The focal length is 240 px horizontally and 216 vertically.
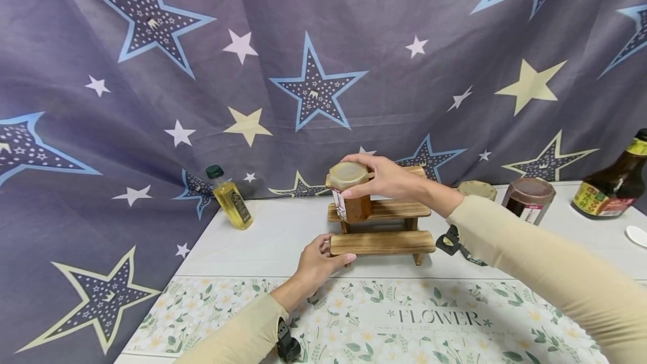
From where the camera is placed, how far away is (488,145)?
0.558 meters

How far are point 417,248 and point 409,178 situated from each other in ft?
0.615

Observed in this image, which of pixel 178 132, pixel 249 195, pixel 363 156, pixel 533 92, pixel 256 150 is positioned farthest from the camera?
pixel 249 195

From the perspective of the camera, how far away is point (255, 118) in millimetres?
568

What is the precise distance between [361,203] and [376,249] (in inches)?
4.29

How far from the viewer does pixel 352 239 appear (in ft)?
1.604

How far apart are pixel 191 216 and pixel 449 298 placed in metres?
0.623

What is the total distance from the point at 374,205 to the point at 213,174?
357mm

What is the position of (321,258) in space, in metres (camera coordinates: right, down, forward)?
(-0.014, 0.150, 0.434)

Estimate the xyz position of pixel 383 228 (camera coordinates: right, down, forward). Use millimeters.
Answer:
(125, 120, 568)

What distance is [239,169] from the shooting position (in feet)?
2.150

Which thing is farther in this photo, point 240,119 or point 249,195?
point 249,195

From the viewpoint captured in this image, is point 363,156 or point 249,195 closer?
point 363,156

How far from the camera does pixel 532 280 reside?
25.6 centimetres

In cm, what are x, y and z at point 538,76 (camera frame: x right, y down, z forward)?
(39.3, -22.1, 46.0)

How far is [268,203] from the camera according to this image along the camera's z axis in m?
0.720

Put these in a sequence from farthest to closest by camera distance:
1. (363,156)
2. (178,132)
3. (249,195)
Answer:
(249,195) → (178,132) → (363,156)

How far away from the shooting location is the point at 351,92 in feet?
1.531

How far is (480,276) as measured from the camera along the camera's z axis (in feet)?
1.452

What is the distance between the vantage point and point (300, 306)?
446 millimetres

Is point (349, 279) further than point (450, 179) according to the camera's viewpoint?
No

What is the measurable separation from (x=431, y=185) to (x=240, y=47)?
0.448 metres

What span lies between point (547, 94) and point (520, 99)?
43 mm
